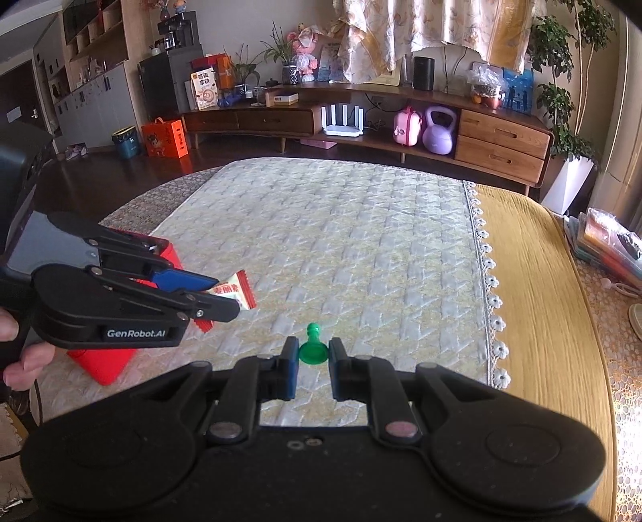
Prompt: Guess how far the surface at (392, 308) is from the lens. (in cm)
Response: 32.0

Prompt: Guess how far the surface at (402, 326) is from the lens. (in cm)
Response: 30.1

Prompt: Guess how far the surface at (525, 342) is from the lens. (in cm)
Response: 26.7

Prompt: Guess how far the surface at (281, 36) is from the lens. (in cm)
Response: 157.1

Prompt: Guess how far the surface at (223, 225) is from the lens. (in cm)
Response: 46.0

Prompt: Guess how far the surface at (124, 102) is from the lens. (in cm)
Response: 212.5

